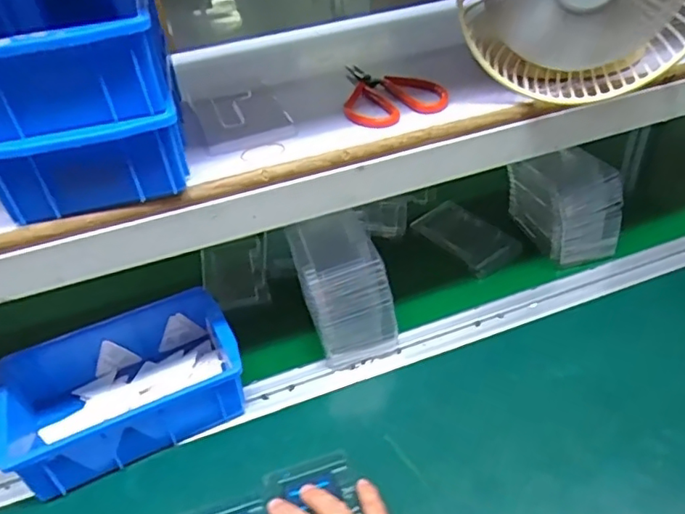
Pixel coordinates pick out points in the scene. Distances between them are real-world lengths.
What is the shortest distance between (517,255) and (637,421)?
23.5cm

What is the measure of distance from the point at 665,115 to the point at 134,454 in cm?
58.6

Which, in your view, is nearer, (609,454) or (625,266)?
(609,454)

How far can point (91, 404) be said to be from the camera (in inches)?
22.05

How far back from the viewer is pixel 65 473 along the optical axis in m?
0.48

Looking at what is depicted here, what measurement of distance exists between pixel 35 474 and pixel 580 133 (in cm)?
55.4

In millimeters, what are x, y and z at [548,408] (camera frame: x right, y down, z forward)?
(188, 138, 521)

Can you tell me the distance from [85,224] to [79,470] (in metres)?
0.22

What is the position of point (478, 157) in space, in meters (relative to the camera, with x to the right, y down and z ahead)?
(0.120, -0.088, 0.503)

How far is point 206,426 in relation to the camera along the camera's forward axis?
0.53 m

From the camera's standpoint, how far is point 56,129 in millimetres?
374

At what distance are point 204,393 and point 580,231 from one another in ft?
1.47

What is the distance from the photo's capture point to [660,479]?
0.47 metres

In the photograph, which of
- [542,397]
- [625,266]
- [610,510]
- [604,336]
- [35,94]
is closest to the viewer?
[35,94]

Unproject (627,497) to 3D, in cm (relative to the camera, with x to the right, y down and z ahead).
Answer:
(23.3, 19.7, 46.5)

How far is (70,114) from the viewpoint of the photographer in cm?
37.1

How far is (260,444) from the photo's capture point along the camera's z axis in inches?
20.05

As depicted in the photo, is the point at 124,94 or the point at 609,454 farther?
the point at 609,454

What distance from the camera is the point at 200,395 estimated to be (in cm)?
50.6

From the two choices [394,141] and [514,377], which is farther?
[514,377]

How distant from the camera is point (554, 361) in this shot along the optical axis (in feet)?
1.85

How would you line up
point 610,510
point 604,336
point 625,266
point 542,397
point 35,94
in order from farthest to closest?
1. point 625,266
2. point 604,336
3. point 542,397
4. point 610,510
5. point 35,94

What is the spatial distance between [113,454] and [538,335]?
1.376 ft
